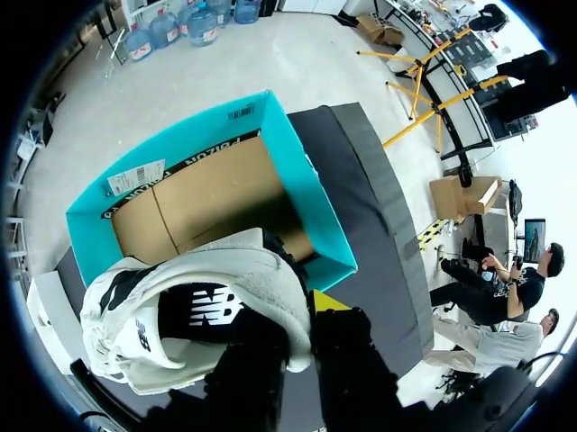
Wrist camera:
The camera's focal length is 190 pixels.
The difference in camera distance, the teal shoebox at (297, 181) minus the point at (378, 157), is -15.9 centimetres.
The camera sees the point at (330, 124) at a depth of 41.4 centimetres.
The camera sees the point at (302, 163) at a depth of 24.4 centimetres.
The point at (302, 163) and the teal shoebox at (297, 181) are 5.0 centimetres apart.
